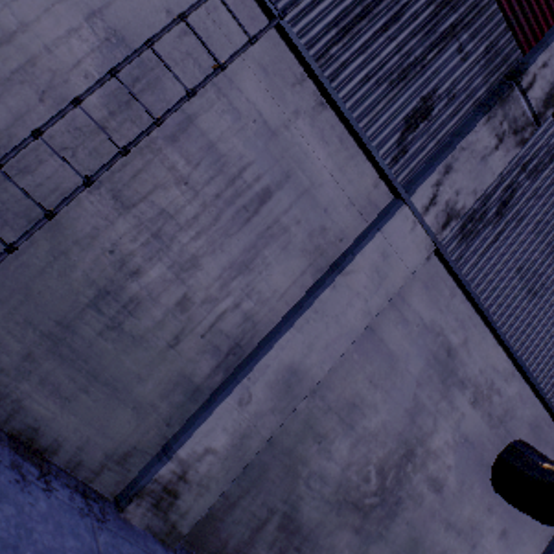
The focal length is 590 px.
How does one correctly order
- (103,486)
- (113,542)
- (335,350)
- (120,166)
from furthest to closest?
(335,350) > (103,486) > (113,542) > (120,166)

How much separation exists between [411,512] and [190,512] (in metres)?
3.85

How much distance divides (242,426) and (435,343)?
318cm

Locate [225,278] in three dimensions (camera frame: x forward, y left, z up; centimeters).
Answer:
(719, 57, 4)

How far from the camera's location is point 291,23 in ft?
21.1

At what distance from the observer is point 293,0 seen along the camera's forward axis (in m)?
6.35

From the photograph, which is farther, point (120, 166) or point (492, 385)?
point (492, 385)

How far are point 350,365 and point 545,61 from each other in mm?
5284

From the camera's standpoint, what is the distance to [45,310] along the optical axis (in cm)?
645

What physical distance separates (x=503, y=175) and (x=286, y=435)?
15.9 feet

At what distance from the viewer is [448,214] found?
8.09 m

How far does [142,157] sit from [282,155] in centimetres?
163

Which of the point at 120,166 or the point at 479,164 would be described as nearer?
the point at 120,166

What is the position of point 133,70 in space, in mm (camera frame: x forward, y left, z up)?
(5950, 1466, 2133)

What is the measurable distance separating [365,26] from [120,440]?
5.59 metres

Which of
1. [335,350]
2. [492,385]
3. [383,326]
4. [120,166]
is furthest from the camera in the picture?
[492,385]

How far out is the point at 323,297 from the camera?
761 centimetres

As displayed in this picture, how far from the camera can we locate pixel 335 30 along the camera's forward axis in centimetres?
669

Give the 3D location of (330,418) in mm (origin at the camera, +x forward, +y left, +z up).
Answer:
(8572, -779, -1843)

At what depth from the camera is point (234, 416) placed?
762 centimetres

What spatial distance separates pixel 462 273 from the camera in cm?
885

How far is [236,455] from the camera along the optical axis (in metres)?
7.81

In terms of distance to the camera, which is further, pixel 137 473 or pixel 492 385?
pixel 492 385
